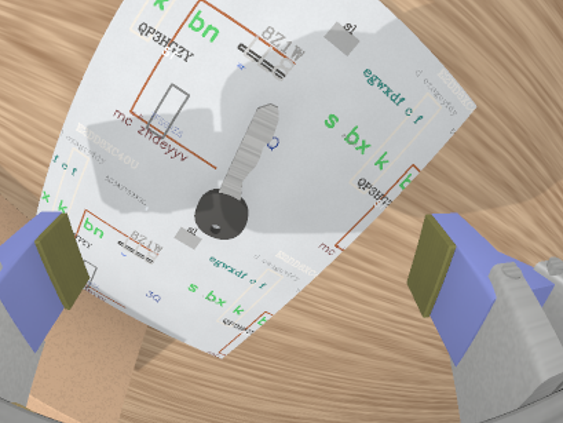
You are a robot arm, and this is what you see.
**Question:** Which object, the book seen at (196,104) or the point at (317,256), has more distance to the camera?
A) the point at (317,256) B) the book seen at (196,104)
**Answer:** A) the point at (317,256)

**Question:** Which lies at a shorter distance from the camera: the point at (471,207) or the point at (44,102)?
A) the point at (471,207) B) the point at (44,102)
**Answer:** B) the point at (44,102)

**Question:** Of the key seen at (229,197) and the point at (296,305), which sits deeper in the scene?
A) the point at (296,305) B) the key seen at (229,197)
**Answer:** A) the point at (296,305)

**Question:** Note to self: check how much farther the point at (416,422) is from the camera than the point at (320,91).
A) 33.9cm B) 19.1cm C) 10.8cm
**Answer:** B) 19.1cm

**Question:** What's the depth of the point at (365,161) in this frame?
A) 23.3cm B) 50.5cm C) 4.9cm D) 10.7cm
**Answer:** D) 10.7cm

